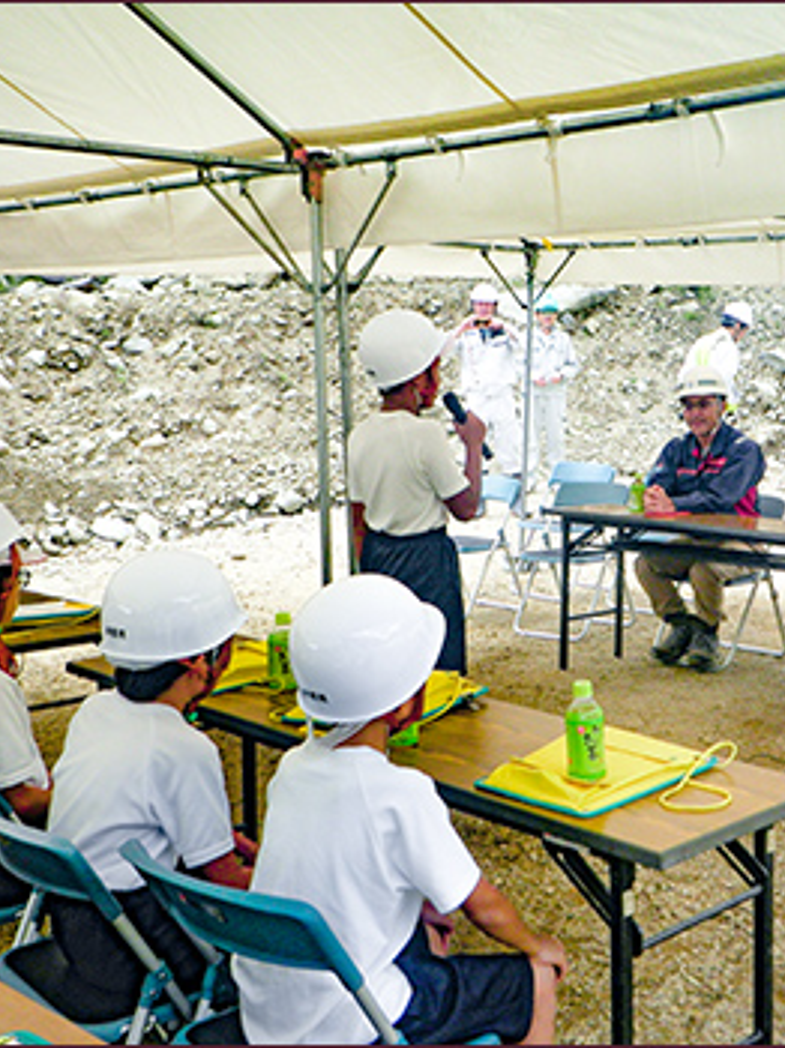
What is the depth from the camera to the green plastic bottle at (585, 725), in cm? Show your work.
Edge pixels: (583, 679), (588, 783)
Actual size across the line of sight ≈ 21.7 cm
Apparent size = sqrt((588 - 583)^2 + (783 - 679)^2) = 104 px
Focal length ≈ 1120 px
Distance = focal length * actual size / apparent size = 1120 * 21.7 / 104 = 233.7 cm
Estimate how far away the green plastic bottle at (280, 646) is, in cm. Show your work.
Edge pixels: (278, 612), (281, 691)
Actual size across the line of sight ≈ 21.6 cm
Apparent size = sqrt((281 - 278)^2 + (691 - 612)^2) = 79 px
Distance = focal length * actual size / apparent size = 1120 * 21.6 / 79 = 306.2 cm
